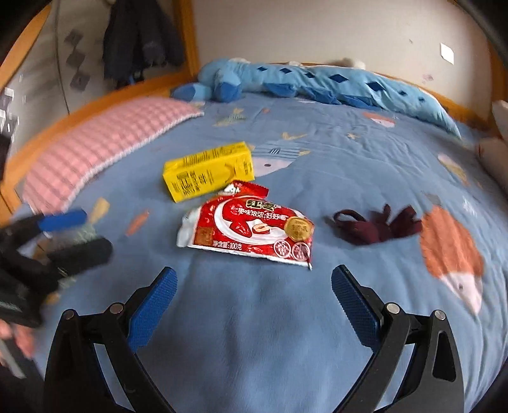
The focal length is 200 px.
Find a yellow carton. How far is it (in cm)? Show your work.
Location: (208, 171)
Opposite edges: (165, 184), (252, 158)
Size in pixels = √((252 − 165)² + (184 − 158)²) = 91 px
Physical size ≈ 12.0 cm
Distance = focal length × physical size ÷ size in pixels = 200 × 12.0 ÷ 91 = 26.4 cm
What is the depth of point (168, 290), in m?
0.095
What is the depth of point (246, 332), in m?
0.129
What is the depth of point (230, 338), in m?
0.126
